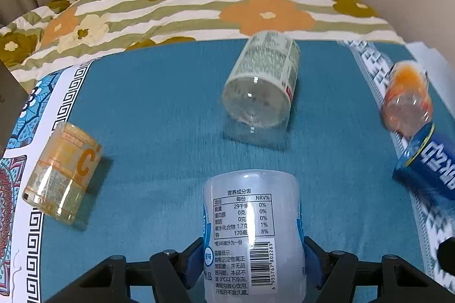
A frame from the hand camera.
Hit the blue cup from its right side, as seen in the image: would it move toward the picture's middle?
=> yes
If the robot turned its wrist camera as little as possible so that the blue cup ended up dead centre, would it turn left or right?
=> right
